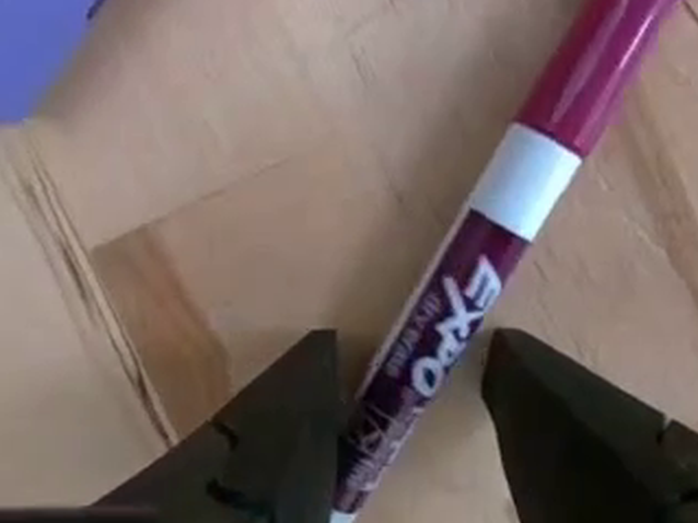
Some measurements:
**Question:** Say how far pixel (486,506) is from the magenta Expo marker @ (563,147). No need to be exact.
**Answer:** 5 centimeters

**Question:** Distance of pixel (370,180) from the lens? No need to be exact.
**Answer:** 9 centimeters

**Question:** Camera distance of pixel (644,362)? No need to be exact.
**Answer:** 9 centimeters

